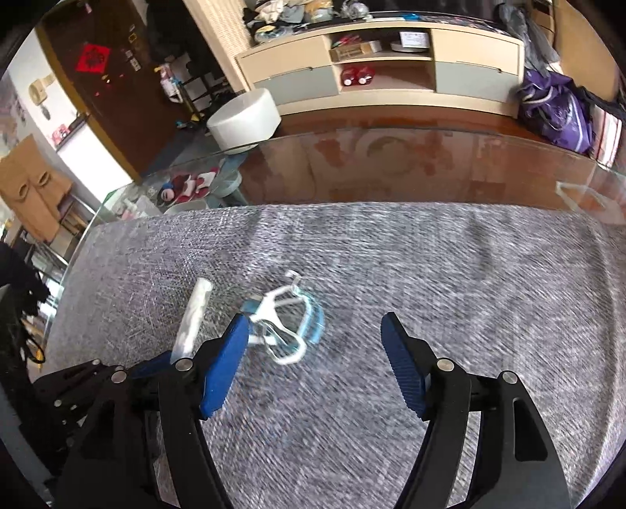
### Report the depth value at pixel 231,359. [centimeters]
about 9.0 cm

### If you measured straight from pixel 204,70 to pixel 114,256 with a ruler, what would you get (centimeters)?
about 173.5 cm

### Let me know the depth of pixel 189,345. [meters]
about 0.148 m

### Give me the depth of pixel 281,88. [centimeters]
about 105.4 cm

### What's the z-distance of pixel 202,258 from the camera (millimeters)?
about 202 mm

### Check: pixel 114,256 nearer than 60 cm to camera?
yes

